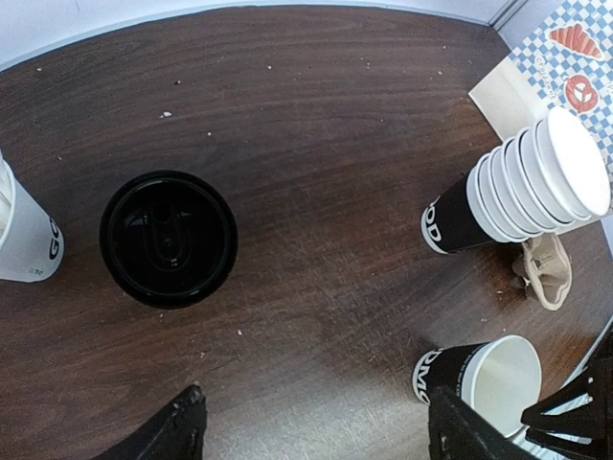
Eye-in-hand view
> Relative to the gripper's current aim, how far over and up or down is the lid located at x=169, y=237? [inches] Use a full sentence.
In the plane normal to the approach direction, the tool must move to align with the lid located at x=169, y=237 by 3.9 inches to the left and 0.2 inches up.
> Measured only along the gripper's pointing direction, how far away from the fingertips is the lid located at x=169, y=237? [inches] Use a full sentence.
In the pointing direction, the distance still to close between the jaws and the lid located at x=169, y=237 is 4.7 inches.
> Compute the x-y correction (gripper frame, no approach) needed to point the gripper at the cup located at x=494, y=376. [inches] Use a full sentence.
It's 6.4 inches to the right and 5.1 inches down in the gripper's frame.
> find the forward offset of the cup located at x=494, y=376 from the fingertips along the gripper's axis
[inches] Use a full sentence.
Moving straight along its axis, the tool tip reaches the level of the cup located at x=494, y=376 after 4.4 inches.
